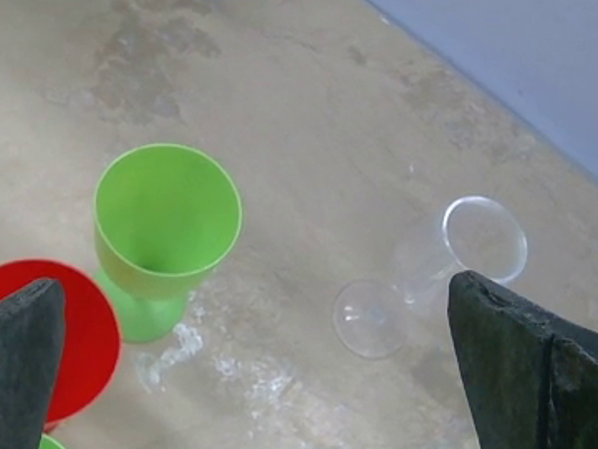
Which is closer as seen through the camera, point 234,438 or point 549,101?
point 234,438

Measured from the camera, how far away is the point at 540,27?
667 millimetres

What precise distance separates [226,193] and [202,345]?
0.169m

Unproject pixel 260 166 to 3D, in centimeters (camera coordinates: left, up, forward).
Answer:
(3.5, 5.3, 59.3)

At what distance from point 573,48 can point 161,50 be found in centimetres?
41.1

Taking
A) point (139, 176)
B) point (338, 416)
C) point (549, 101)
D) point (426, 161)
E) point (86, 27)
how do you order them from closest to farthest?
point (139, 176), point (338, 416), point (86, 27), point (426, 161), point (549, 101)

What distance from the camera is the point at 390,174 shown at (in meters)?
0.636

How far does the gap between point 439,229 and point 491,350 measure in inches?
11.22

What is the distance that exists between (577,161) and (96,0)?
0.534 meters

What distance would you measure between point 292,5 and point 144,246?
354 millimetres

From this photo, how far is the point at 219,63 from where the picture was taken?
0.626 m

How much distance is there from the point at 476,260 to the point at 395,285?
16.7cm

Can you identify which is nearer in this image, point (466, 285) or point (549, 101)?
point (466, 285)

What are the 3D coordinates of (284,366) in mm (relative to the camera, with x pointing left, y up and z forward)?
(13, -114, 524)

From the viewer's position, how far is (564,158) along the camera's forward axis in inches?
28.37

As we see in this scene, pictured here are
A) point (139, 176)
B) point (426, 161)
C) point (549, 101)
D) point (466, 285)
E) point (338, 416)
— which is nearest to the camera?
point (466, 285)

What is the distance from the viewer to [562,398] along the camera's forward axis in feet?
0.319

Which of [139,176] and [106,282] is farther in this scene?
[106,282]

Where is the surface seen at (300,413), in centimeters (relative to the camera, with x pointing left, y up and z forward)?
(-0.1, -14.7, 51.3)

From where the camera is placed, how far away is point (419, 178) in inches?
25.39

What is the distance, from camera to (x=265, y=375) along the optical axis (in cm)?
51.7

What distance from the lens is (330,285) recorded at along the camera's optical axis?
1.857 feet

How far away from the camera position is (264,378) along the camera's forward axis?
1.690ft
